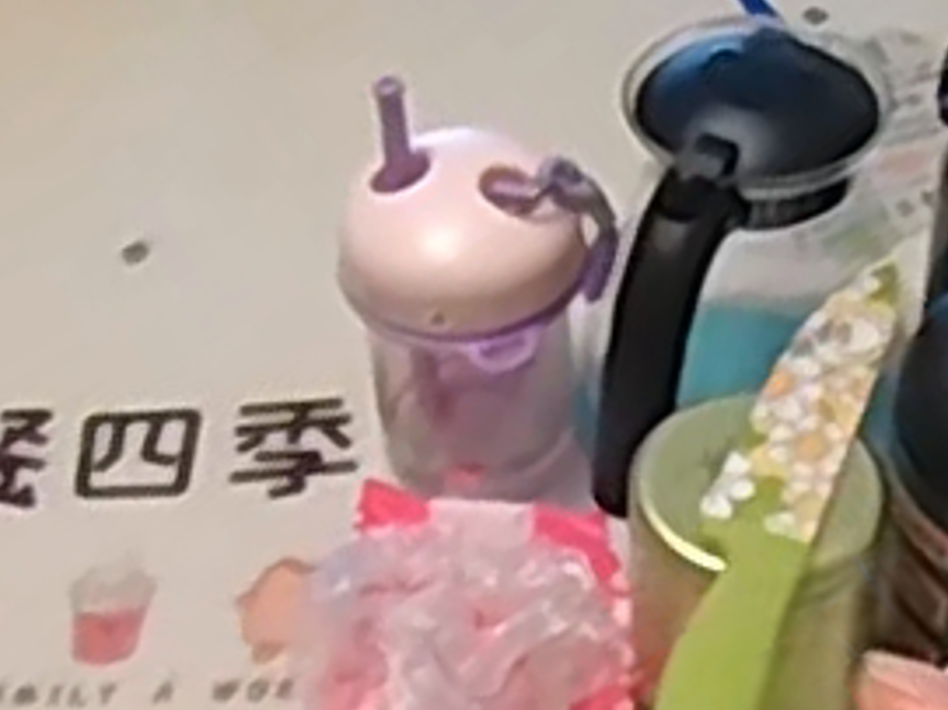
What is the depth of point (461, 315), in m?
0.79
